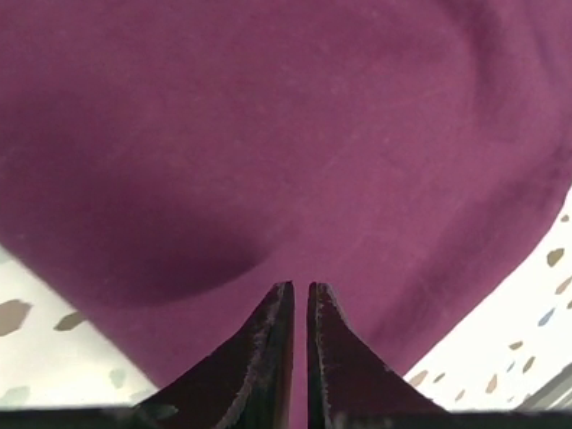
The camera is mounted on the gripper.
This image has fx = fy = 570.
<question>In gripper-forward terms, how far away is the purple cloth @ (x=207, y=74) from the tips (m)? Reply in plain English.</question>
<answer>Looking down the gripper's axis, the fingertips are behind the purple cloth @ (x=207, y=74) by 0.044 meters.</answer>
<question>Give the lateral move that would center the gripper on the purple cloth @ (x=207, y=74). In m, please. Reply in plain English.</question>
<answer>The TCP must translate sideways to align with the purple cloth @ (x=207, y=74), by 0.026 meters left.</answer>
